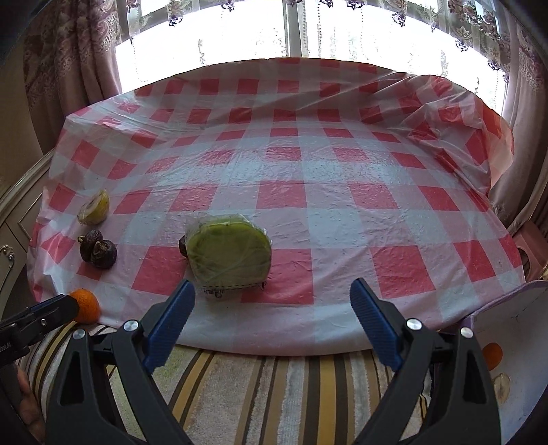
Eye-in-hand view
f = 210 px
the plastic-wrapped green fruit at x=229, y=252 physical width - 2.4 in.
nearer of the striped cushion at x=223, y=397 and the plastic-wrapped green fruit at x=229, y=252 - The striped cushion.
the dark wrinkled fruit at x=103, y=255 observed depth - 6.9 in.
